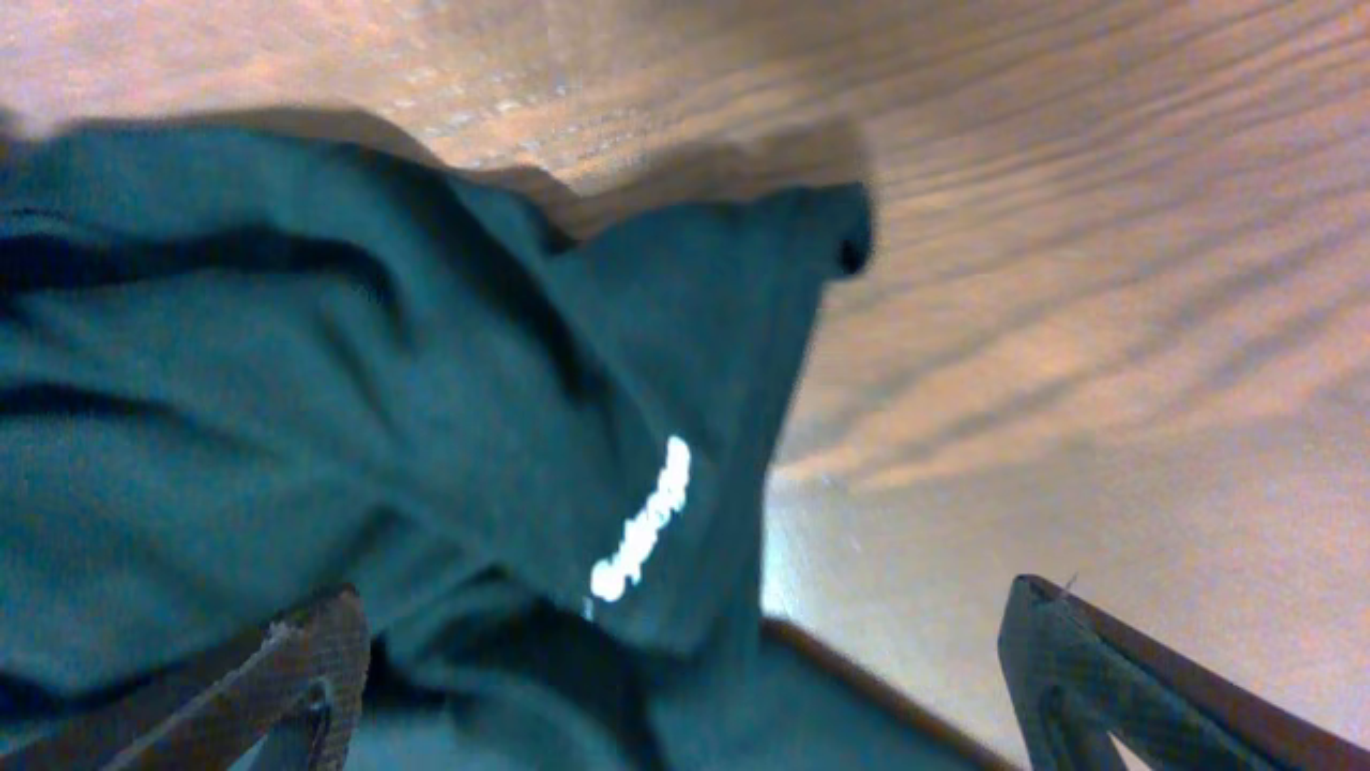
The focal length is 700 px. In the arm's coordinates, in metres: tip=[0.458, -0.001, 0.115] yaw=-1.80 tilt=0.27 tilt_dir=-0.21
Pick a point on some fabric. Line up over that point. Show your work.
Fabric: pixel (388, 395)
Going straight down, the gripper lands at: (682, 438)
Offset right in the image: about -0.090 m
Offset up in the image: about 0.011 m
Image right, in the arm's axes = (cos(yaw), sin(yaw)) = (cos(-1.80), sin(-1.80)) = (-0.227, -0.974)
Image up, in the arm's axes = (-sin(yaw), cos(yaw)) = (0.974, -0.227)
Move = offset right * image right + offset up * image up = -0.090 * (-0.227, -0.974) + 0.011 * (0.974, -0.227) = (0.031, 0.085) m
Target = tip + move = (0.458, -0.001) + (0.031, 0.085) = (0.489, 0.084) m
Distance to move = sqrt(0.031^2 + 0.085^2) = 0.090 m
Already lined up (within 0.02 m)? 0.090 >= 0.02, so no
